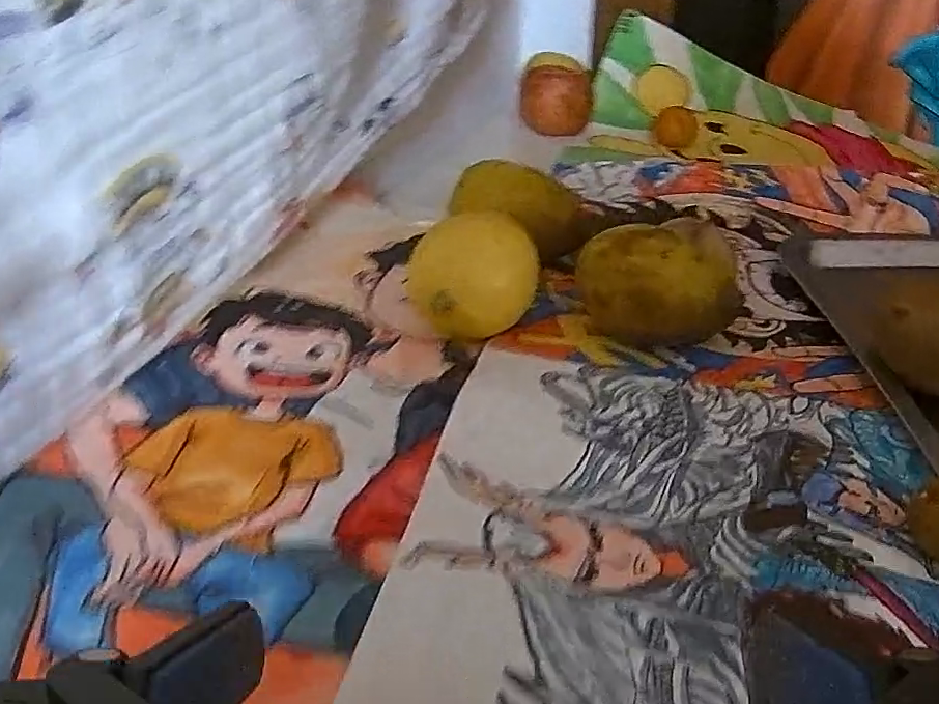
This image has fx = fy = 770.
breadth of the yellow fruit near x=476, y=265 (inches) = 2.2
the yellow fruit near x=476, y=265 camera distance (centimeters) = 31.4
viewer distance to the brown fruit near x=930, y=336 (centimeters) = 29.0
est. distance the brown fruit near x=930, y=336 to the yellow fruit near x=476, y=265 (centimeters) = 19.6
